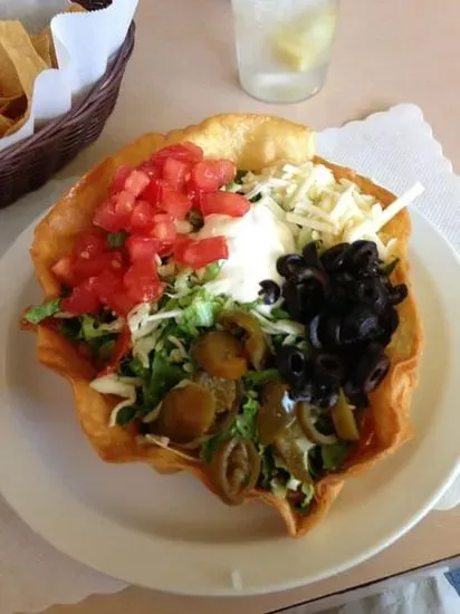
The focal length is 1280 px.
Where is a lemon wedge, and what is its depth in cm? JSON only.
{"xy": [304, 40], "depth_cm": 79.0}
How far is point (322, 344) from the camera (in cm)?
60.7
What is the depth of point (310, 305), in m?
0.62
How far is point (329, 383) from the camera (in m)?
0.59
